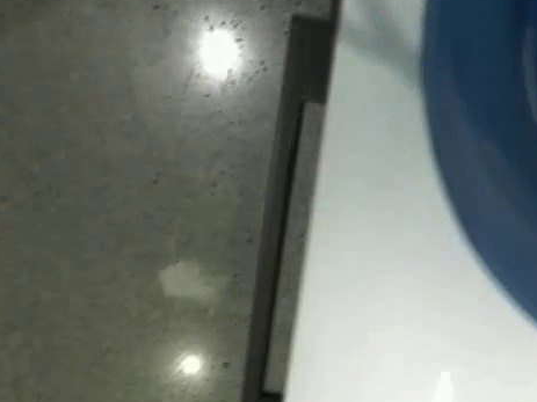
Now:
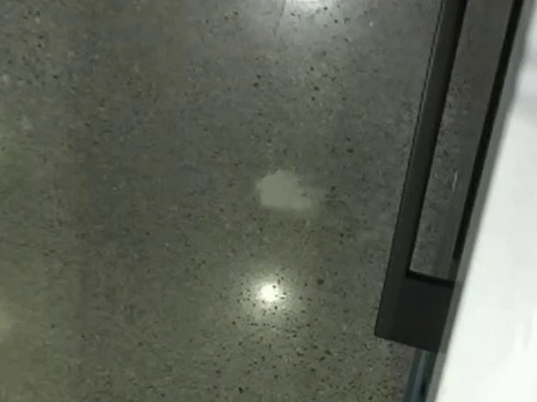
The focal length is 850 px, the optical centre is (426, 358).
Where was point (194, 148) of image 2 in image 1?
[97, 241]
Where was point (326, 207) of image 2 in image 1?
[228, 295]
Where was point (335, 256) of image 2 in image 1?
[240, 338]
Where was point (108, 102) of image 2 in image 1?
[10, 199]
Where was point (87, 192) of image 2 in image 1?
out of view
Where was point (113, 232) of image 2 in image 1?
[17, 322]
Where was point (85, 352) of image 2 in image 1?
out of view
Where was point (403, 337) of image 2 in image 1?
out of view
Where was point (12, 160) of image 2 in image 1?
out of view
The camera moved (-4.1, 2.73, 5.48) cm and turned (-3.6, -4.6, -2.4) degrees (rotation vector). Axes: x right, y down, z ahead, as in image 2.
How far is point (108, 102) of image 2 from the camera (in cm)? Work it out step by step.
Match in image 1: (10, 199)
Lens distortion: small
With the camera's turn undone = (10, 199) rotated by (3.6, 4.6, 2.4) degrees = (94, 134)
Shift in y = 134 − 102 = 32 px
Pixels from centre = 134 − 358 = -224 px
Depth = (focal length × move down − pixels from centre × move ahead) / shift = (850 × 2.73 − (-224) × 5.48) / 32 = (2320.5 − (-1227.52)) / 32 = 3548.02 / 32 = 110.9 cm
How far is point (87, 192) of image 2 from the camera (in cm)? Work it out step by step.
Match in image 1: out of view, so can't triangulate
Depth by eye ≈ 118.9 cm
